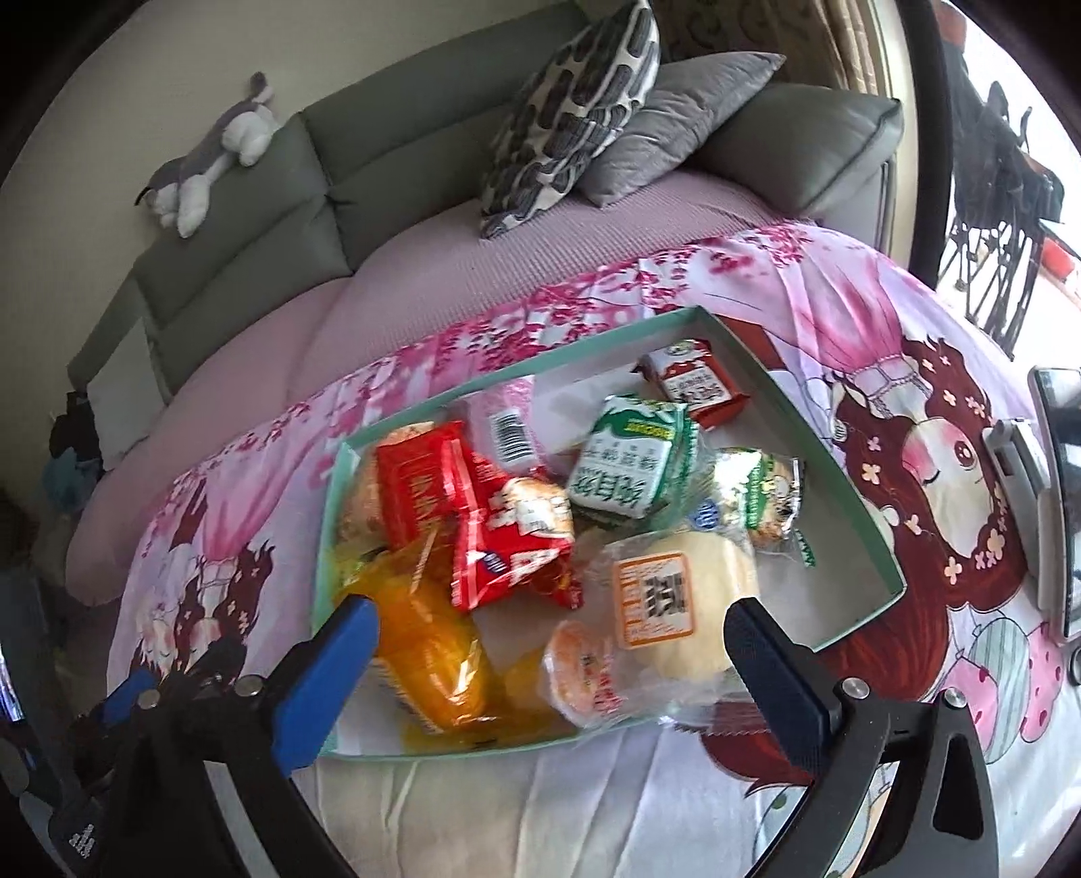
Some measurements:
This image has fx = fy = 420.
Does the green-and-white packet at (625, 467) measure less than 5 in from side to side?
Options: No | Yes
Yes
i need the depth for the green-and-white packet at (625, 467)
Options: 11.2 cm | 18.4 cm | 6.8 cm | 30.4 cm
18.4 cm
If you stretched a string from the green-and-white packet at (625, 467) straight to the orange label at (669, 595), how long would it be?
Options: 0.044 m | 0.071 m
0.071 m
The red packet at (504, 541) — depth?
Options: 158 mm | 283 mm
158 mm
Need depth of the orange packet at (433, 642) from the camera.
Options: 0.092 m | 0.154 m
0.154 m
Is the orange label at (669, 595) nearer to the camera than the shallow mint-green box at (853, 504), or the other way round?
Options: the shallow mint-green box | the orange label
the orange label
